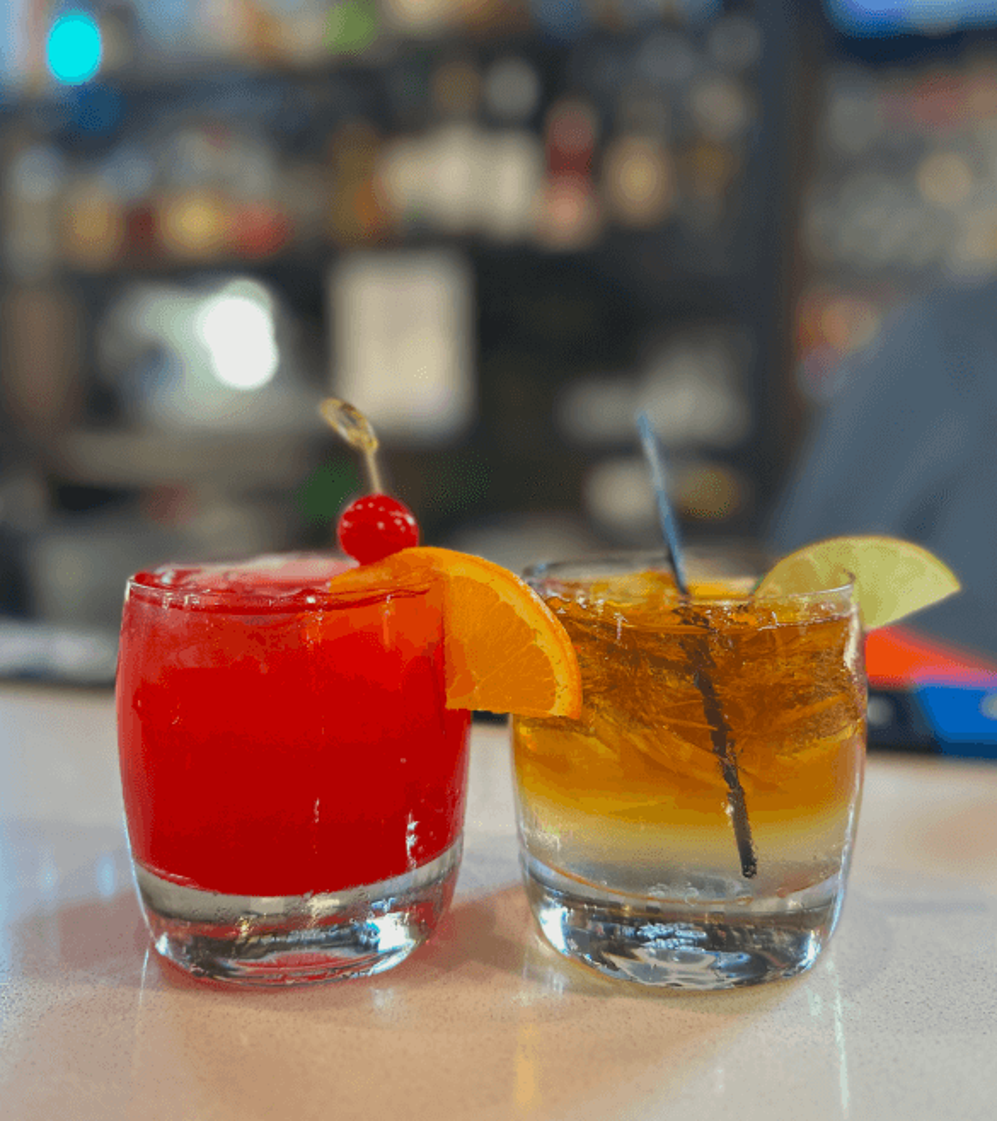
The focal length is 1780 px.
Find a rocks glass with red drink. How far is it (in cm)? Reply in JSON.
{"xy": [288, 767], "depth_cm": 38.7}
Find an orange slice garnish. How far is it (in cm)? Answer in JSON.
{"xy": [486, 631], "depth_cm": 40.0}
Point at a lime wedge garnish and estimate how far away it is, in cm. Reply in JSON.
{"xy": [871, 574], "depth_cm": 42.6}
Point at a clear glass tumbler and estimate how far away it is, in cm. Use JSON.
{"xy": [694, 774], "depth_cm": 38.9}
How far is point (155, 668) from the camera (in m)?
0.396
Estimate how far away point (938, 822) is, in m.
0.496
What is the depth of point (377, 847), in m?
0.396
